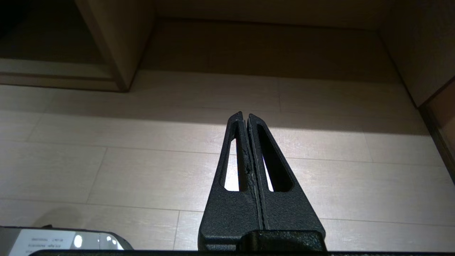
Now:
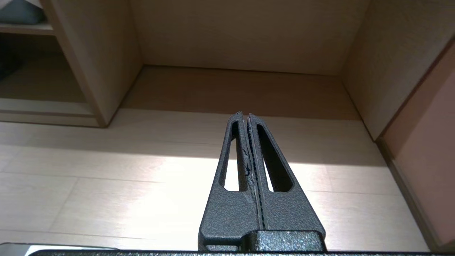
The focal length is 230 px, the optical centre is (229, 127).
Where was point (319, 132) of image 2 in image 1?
[356, 97]
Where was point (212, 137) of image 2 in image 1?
[241, 103]
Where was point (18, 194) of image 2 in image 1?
[49, 165]
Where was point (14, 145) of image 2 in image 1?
[34, 112]
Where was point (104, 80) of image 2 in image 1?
[122, 38]
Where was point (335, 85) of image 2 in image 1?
[373, 41]
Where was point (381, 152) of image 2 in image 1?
[424, 120]
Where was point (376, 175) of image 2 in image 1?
[419, 145]
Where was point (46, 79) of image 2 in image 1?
[53, 36]
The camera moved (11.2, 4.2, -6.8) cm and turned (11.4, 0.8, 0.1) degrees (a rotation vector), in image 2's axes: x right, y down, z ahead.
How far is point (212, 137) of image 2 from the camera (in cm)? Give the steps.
In image 1: (241, 103)
Lens distortion: small
With the camera's turn undone = (241, 103) rotated by (-11.4, -0.8, -0.1) degrees = (238, 149)
Shift in x = 238 - 212 = 26 px
Pixels from centre = 238 - 229 = 9 px
Depth = (focal length * move right - pixels from centre * move ahead) / shift = (230 * 11.2 - 9 * (-6.8)) / 26 = (2576 - (-61.2)) / 26 = 2637.2 / 26 = 101.4 cm
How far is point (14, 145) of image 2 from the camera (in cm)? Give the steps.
In image 1: (34, 112)
Lens distortion: small
With the camera's turn undone = (34, 112) rotated by (-11.4, -0.8, -0.1) degrees = (27, 158)
Shift in x = 27 - 14 = 13 px
Pixels from centre = 27 - 229 = -202 px
Depth = (focal length * move right - pixels from centre * move ahead) / shift = (230 * 11.2 - (-202) * (-6.8)) / 13 = (2576 - 1373.6) / 13 = 1202.4 / 13 = 92.5 cm
